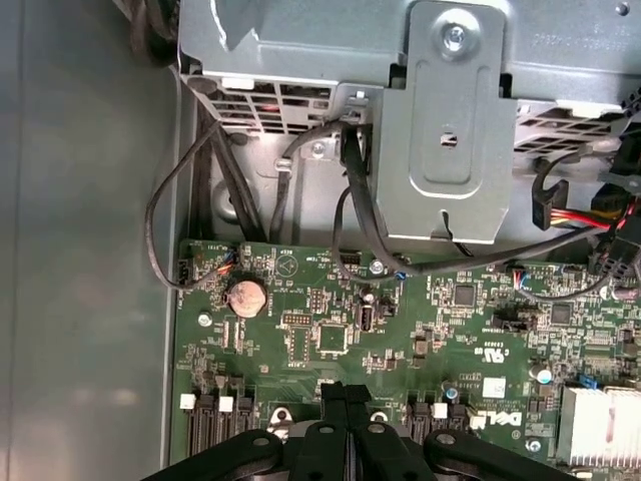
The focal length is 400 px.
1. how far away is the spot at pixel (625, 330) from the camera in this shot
0.230 m.
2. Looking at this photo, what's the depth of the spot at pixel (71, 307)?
0.126 m.
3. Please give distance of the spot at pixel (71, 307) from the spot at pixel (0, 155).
0.053 m.
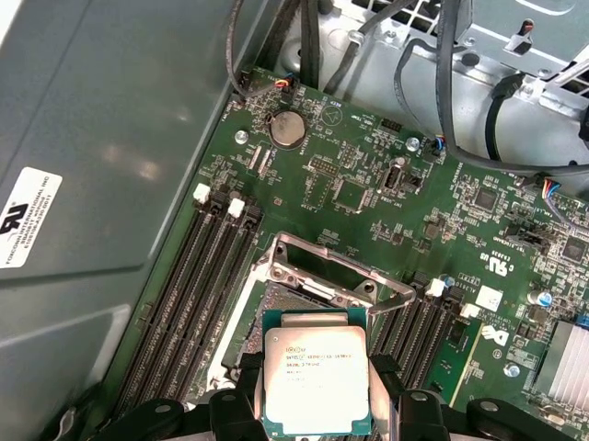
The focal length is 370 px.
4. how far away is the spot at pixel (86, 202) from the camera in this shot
0.129 m.
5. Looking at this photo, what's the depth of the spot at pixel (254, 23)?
0.209 m.
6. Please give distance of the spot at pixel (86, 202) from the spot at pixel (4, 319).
0.044 m.
